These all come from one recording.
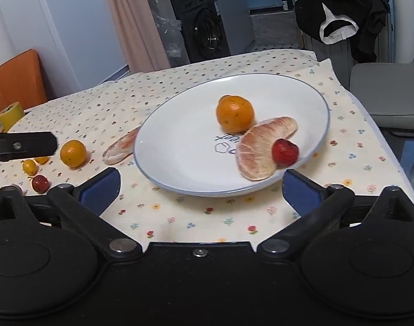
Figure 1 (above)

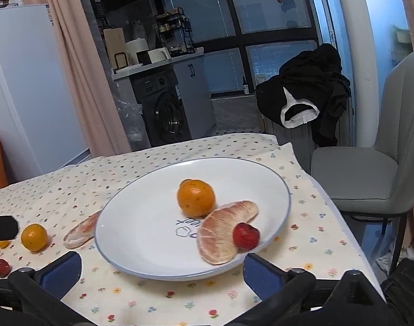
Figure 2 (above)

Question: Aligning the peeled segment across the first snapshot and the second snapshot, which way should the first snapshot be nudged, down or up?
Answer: down

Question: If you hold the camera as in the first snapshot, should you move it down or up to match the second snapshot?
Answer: up

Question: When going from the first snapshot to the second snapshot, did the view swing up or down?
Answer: up

